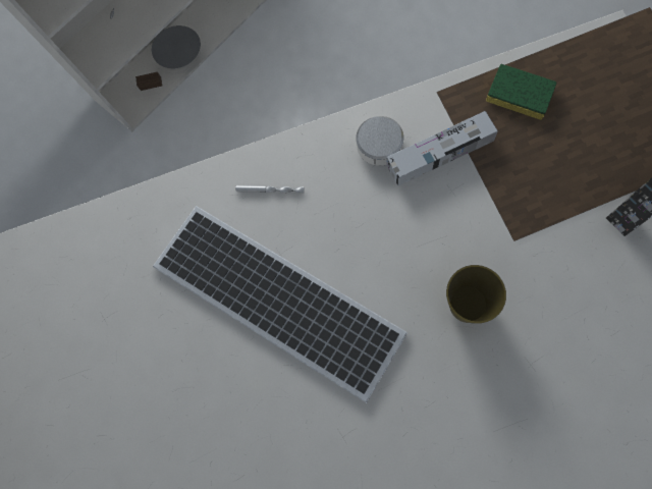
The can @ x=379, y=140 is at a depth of 39 in.
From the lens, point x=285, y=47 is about 84 in away.
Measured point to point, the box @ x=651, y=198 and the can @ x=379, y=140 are 17 in apart.
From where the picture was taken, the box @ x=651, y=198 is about 31 in away.
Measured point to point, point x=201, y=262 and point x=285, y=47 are 55 in apart.
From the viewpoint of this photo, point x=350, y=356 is 35 in away.
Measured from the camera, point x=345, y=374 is 35 in away.
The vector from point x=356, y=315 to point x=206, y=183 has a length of 15 in.
